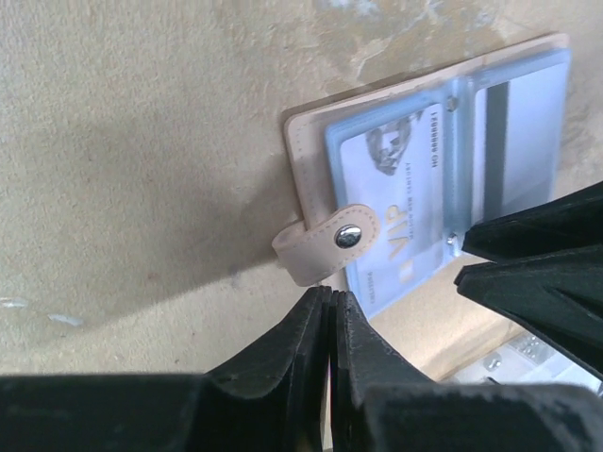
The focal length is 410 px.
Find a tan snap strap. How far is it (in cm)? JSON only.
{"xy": [328, 243], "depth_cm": 14.3}
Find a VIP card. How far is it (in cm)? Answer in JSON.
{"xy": [390, 198], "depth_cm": 17.0}
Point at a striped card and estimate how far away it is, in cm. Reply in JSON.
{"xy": [526, 124], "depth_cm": 19.2}
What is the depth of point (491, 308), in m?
0.18
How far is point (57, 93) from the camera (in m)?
0.10
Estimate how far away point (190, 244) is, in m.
0.14
